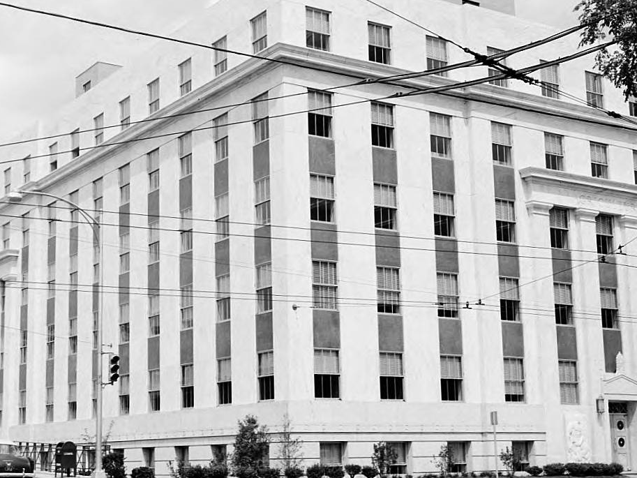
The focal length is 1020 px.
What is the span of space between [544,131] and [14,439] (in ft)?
122

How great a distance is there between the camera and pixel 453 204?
4734 cm

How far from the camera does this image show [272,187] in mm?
43106

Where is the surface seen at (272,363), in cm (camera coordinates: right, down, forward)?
(-192, 516, 4209)

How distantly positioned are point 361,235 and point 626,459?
718 inches

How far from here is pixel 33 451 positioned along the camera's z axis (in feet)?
174

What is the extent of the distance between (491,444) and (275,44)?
20.1 metres

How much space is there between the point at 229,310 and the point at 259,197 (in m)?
5.34

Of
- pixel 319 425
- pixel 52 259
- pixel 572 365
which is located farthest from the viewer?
pixel 52 259

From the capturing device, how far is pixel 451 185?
47.4 m

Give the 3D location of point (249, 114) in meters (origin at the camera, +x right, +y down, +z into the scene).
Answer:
(-3.09, -5.54, 45.28)

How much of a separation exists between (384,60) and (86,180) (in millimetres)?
21267

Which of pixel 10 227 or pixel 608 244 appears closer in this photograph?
pixel 608 244

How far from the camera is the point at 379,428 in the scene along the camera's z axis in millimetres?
42352

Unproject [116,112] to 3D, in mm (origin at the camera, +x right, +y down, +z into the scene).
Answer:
(-11235, -7041, 56231)

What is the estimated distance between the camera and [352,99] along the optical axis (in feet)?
148

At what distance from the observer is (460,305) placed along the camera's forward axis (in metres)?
46.6

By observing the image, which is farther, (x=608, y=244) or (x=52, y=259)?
(x=52, y=259)

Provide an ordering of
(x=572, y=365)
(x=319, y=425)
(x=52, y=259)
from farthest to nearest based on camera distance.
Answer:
1. (x=52, y=259)
2. (x=572, y=365)
3. (x=319, y=425)

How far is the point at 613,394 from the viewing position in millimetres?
49882

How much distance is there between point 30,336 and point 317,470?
1153 inches

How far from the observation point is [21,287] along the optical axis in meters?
64.6

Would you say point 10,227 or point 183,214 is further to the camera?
point 10,227
